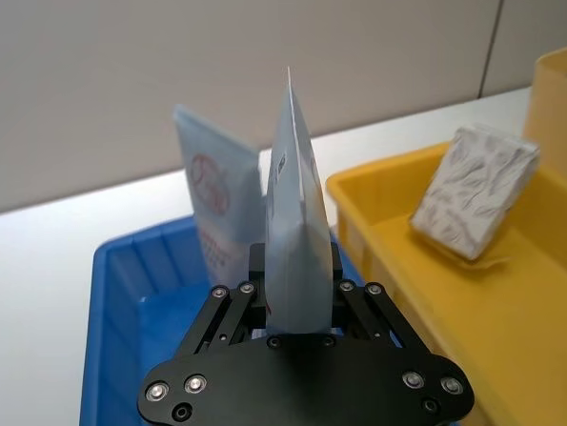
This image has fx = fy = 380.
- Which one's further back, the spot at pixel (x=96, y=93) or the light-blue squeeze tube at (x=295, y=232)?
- The spot at pixel (x=96, y=93).
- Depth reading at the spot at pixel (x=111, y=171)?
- Approximately 17.9 in.
